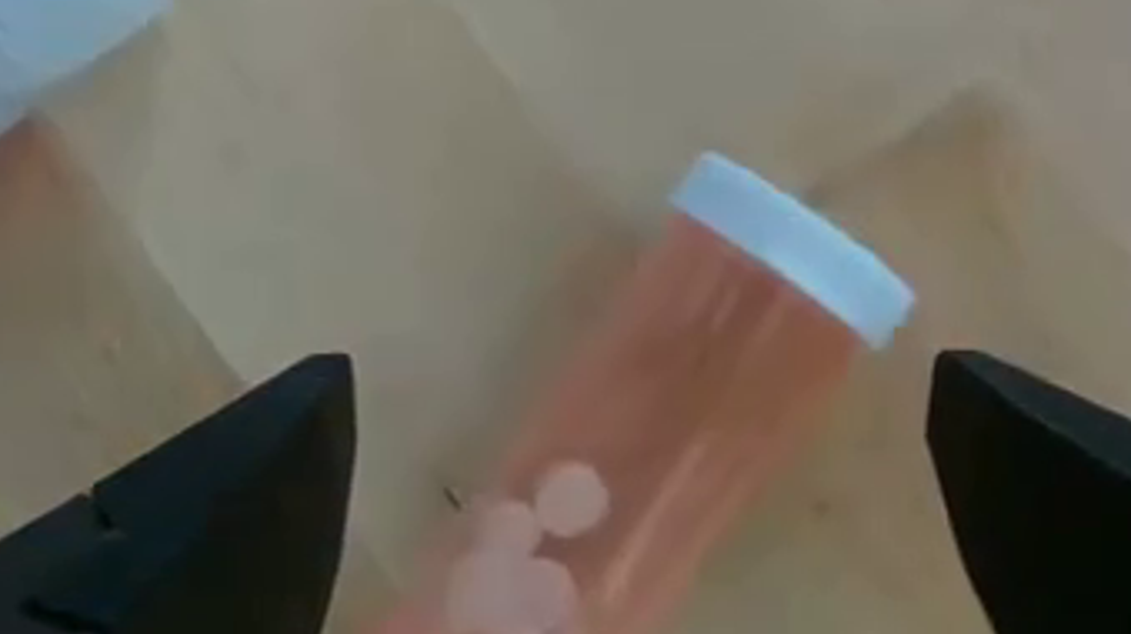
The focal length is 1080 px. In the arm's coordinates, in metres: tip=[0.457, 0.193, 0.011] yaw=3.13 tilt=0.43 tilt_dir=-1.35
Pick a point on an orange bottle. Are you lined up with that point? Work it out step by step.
Orange bottle: at (625, 478)
Where the gripper would land: (671, 407)
Error right in the image ≈ -0.005 m
Error up in the image ≈ -0.007 m
Image right, in the arm's axes = (cos(yaw), sin(yaw)) = (cos(3.13), sin(3.13)) = (-1.000, 0.012)
Image up, in the arm's axes = (-sin(yaw), cos(yaw)) = (-0.012, -1.000)
Move = error right × image right + error up × image up = -0.005 × (-1.000, 0.012) + (-0.007) × (-0.012, -1.000) = (0.005, 0.007) m
New position = tip + move = (0.457, 0.193) + (0.005, 0.007) = (0.462, 0.200) m
Length of the move = √(0.005² + 0.007²) = 0.009 m
Lined up (within 0.02 m)? 0.009 < 0.02, so yes
